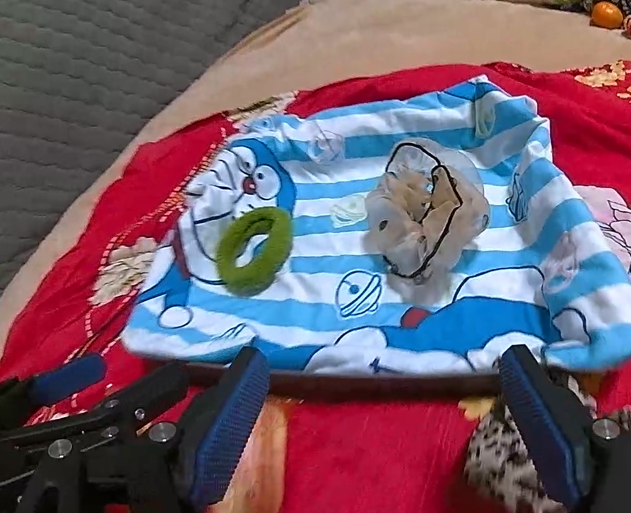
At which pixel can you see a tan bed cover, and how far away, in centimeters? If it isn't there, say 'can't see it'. (x=391, y=23), 70.8 centimeters
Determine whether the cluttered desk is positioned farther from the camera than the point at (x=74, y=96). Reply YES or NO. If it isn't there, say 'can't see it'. can't see it
